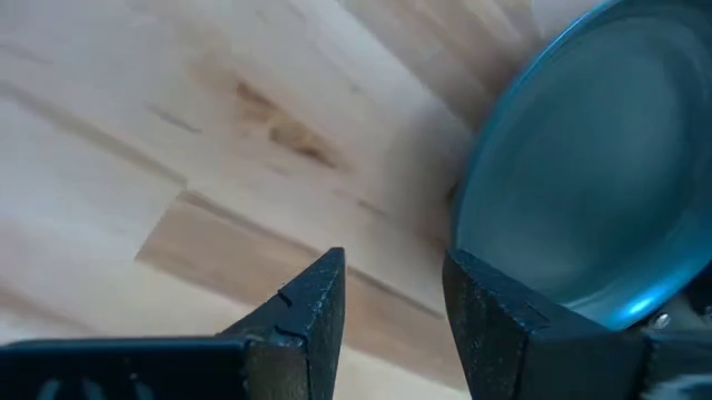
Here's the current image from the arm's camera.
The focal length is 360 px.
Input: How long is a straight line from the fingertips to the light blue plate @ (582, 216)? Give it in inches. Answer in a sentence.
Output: The light blue plate sits 6.2 inches from the gripper's fingertips.
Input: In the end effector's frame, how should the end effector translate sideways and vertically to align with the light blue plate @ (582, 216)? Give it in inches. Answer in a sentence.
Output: Move the gripper 4.7 inches to the right and 1.1 inches down.
